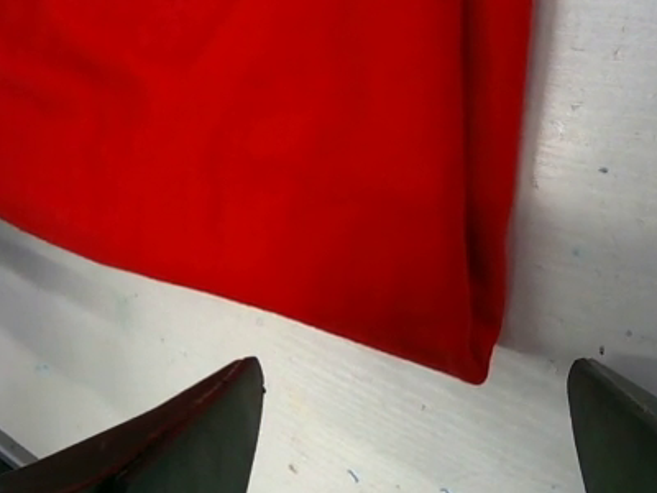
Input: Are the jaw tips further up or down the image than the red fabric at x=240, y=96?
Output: Down.
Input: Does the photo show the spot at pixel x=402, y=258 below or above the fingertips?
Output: Above.
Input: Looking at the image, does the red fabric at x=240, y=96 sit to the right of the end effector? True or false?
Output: False.
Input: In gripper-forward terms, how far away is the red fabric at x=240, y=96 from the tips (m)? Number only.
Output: 0.074
